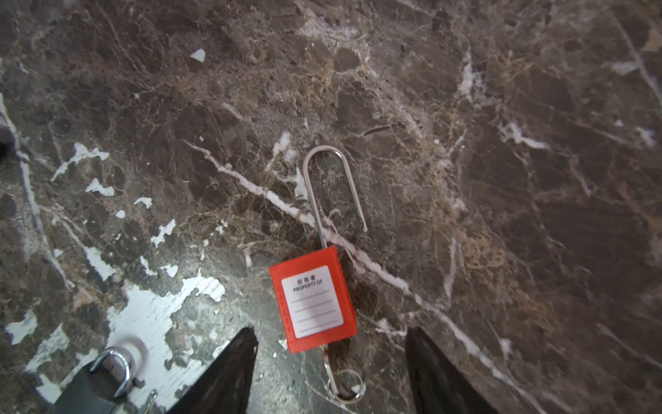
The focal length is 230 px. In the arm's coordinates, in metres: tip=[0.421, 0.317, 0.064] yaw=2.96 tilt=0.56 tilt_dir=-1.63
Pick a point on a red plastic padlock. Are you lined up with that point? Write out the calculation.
Red plastic padlock: at (313, 301)
Going straight down, the gripper lands at: (331, 313)
Error right in the picture ≈ -0.009 m
Error up in the picture ≈ 0.005 m
Picture right, in the arm's axes = (cos(yaw), sin(yaw)) = (cos(2.96), sin(2.96)) = (-0.984, 0.181)
Picture up, in the arm's axes = (-sin(yaw), cos(yaw)) = (-0.181, -0.984)
Move = error right · picture right + error up · picture up = -0.009 · (-0.984, 0.181) + 0.005 · (-0.181, -0.984) = (0.008, -0.007) m
Target = tip + move = (0.421, 0.317) + (0.008, -0.007) = (0.429, 0.310) m
Distance to move = √(0.008² + (-0.007)²) = 0.011 m
Lined up (within 0.02 m)? 0.011 < 0.02, so yes
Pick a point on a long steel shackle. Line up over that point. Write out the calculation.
Long steel shackle: at (324, 147)
Going straight down, the gripper lands at: (331, 313)
Error right in the picture ≈ -0.004 m
Error up in the picture ≈ 0.090 m
Picture right, in the arm's axes = (cos(yaw), sin(yaw)) = (cos(2.96), sin(2.96)) = (-0.984, 0.181)
Picture up, in the arm's axes = (-sin(yaw), cos(yaw)) = (-0.181, -0.984)
Move = error right · picture right + error up · picture up = -0.004 · (-0.984, 0.181) + 0.090 · (-0.181, -0.984) = (-0.012, -0.089) m
Target = tip + move = (0.421, 0.317) + (-0.012, -0.089) = (0.409, 0.228) m
Distance to move = √((-0.012)² + (-0.089)²) = 0.090 m
Lined up before moving (within 0.02 m)? 0.090 ≥ 0.02, so no
